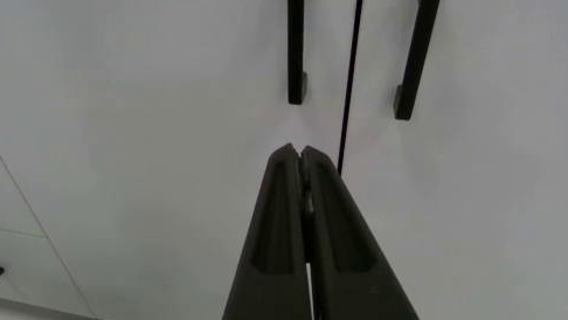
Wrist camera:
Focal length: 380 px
| the surface at x=52, y=173/the surface at x=485, y=81 farther from lens | the surface at x=52, y=173 |
| estimated 3D distance, the surface at x=110, y=130 to the surface at x=127, y=178 | 5.9 cm |
| camera range to the surface at x=528, y=209 | 29.9 cm |
| depth of the surface at x=110, y=130 | 34.0 cm |
